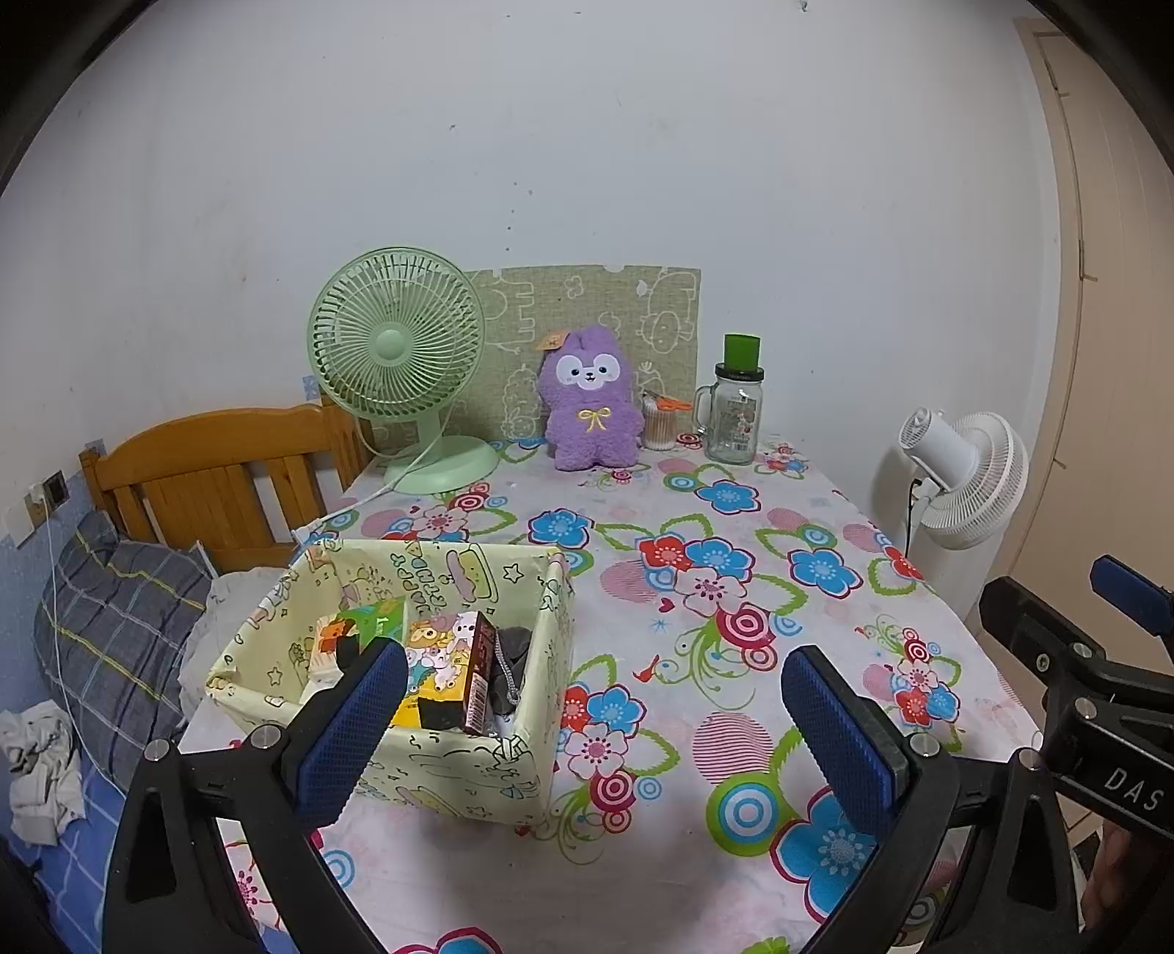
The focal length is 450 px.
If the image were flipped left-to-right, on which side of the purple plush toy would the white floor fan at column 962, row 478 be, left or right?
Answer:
Left
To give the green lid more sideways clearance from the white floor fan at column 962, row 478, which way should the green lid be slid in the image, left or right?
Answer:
Left
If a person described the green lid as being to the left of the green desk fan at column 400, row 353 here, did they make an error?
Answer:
Yes
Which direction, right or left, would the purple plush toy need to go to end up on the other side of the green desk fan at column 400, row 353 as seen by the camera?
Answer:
Left
